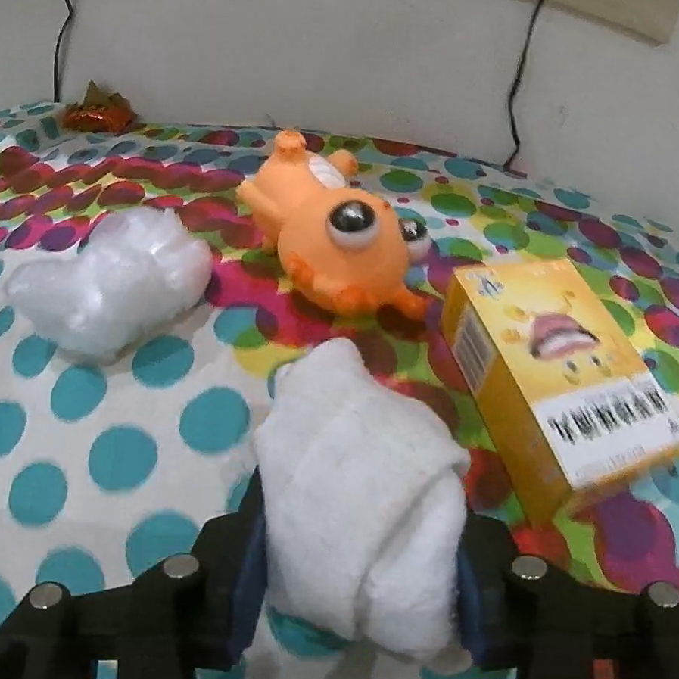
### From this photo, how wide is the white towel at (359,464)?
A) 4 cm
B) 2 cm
A

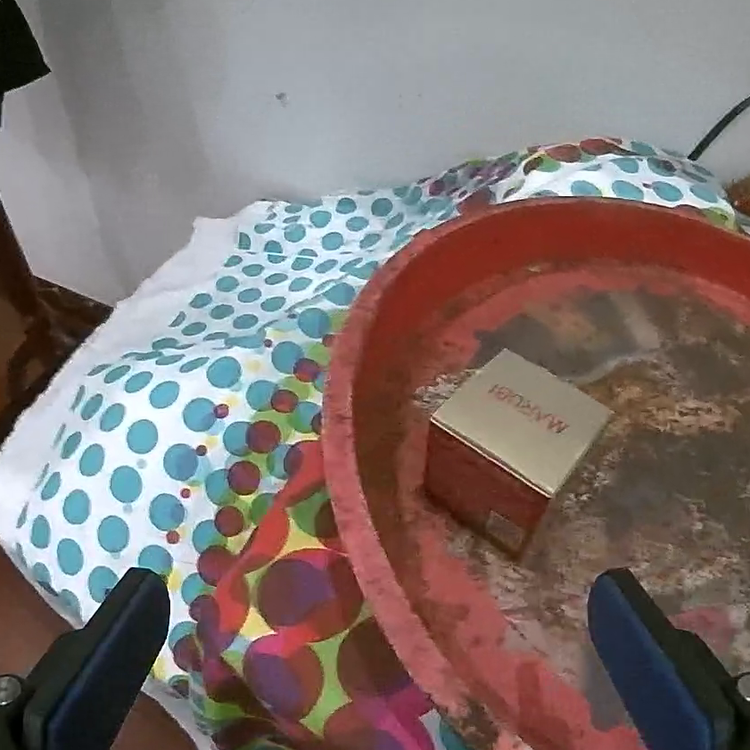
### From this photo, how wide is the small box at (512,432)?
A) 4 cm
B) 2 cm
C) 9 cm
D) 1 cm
A

